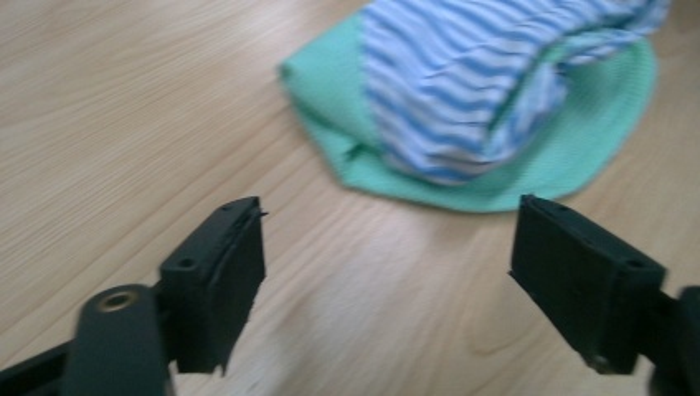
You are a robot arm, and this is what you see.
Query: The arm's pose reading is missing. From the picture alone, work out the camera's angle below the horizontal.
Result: approx. 62 degrees
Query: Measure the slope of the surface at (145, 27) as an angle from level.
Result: approx. 0 degrees
